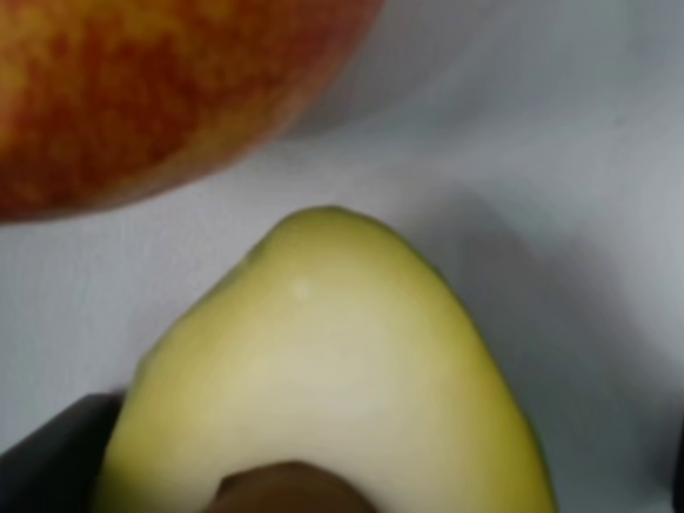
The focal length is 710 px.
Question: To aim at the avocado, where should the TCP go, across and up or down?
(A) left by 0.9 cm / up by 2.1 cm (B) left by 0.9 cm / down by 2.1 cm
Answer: A

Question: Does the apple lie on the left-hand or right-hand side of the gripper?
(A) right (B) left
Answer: B

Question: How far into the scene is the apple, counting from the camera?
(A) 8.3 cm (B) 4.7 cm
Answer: B

